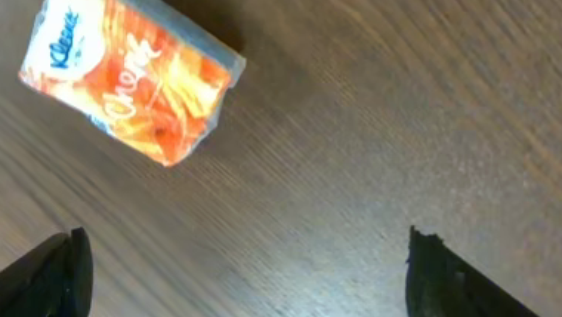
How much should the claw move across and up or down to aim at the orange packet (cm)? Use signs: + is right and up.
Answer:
(-4.1, 0.8)
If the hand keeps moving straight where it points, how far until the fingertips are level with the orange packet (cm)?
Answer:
9.1
